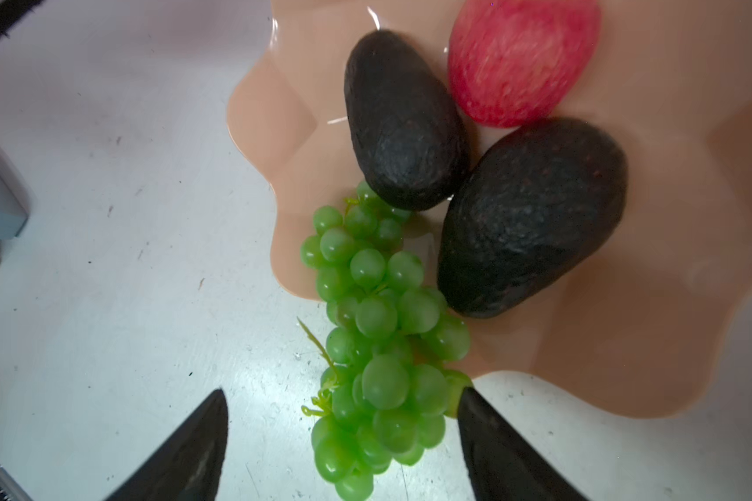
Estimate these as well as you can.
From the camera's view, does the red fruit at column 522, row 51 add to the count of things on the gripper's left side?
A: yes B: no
B
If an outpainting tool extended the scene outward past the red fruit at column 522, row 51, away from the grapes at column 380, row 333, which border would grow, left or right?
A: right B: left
A
